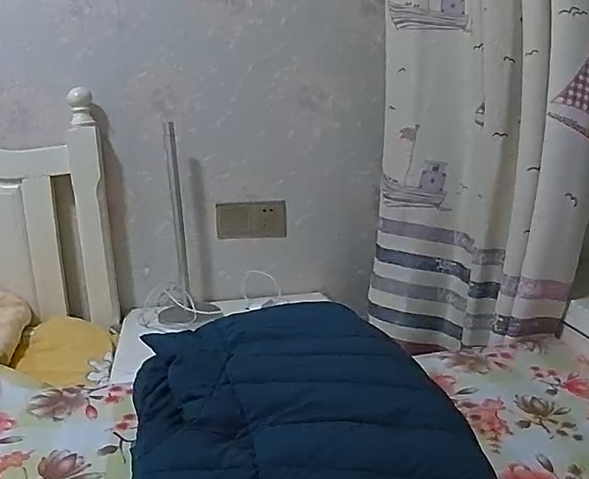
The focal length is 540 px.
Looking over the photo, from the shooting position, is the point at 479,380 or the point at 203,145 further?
the point at 203,145

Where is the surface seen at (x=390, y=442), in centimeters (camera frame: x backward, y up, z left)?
(-33.5, -13.0, -6.8)

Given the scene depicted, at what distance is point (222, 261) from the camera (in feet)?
4.478

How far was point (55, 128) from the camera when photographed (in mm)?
1210

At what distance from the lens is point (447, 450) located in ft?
1.111

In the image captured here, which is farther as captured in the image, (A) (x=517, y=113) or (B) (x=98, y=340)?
(B) (x=98, y=340)

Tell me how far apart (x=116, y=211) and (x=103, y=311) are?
25.3 centimetres

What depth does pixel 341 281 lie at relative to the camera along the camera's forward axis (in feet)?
4.750

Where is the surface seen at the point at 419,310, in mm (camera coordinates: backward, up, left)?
(-1111, -140, -266)

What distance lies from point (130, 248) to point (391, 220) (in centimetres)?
63.7

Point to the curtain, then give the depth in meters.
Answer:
(481,122), 0.962 meters

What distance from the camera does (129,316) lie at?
4.215ft

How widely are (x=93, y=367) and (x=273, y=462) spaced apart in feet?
2.663

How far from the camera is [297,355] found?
1.467ft

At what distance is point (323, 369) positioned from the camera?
16.75 inches

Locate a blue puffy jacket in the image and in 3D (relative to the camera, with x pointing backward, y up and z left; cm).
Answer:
[307, 443], at (-32.5, -12.8, -1.1)

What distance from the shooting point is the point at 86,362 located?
1025mm

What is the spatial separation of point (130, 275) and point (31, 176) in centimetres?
35.5
